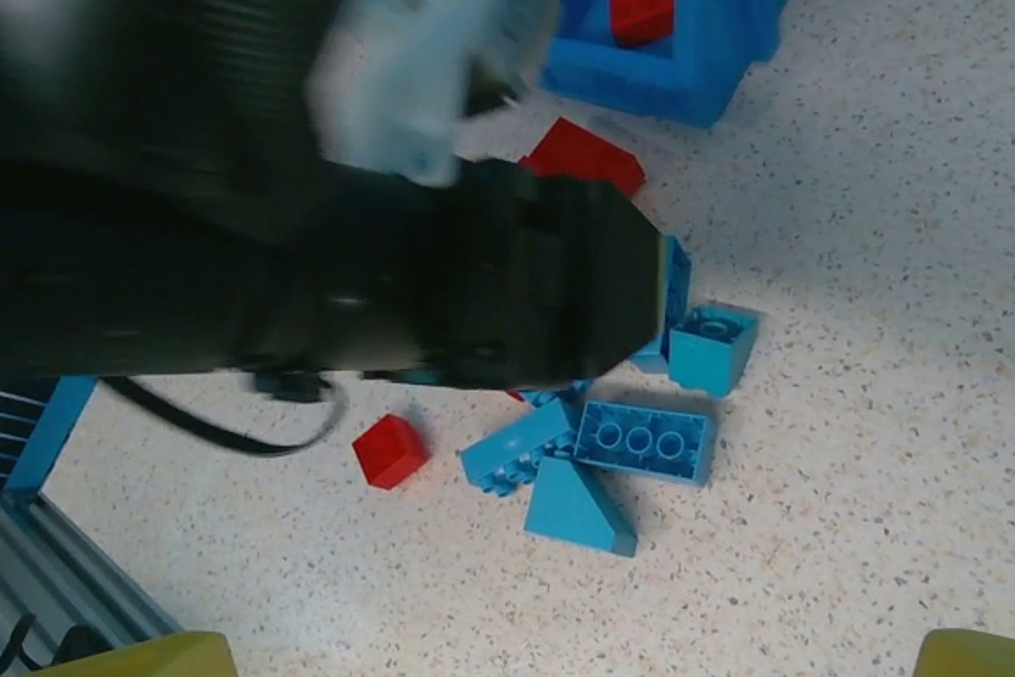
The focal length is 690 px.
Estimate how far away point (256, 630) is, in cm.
43.3
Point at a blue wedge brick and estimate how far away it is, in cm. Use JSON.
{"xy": [578, 506], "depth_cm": 32.6}
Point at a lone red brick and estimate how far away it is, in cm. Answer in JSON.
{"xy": [389, 450], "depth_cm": 39.5}
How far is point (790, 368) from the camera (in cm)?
33.1
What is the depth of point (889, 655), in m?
0.281
